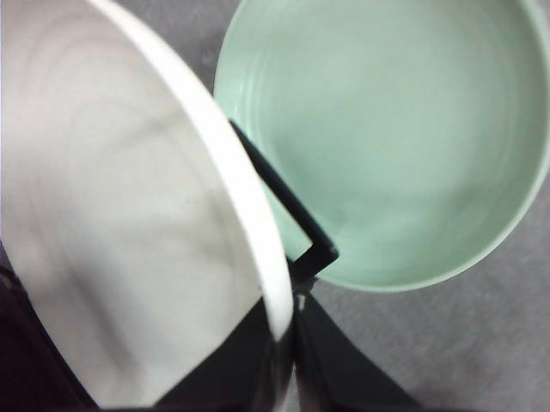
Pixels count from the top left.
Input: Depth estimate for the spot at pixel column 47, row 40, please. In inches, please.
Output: Roughly 6 in from the viewpoint.
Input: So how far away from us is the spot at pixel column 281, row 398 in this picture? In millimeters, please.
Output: Somewhere near 106 mm.
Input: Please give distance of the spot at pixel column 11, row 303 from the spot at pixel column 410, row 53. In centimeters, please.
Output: 29 cm or so.
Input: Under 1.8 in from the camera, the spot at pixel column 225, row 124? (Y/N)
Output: N
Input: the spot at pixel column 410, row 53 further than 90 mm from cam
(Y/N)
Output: Y
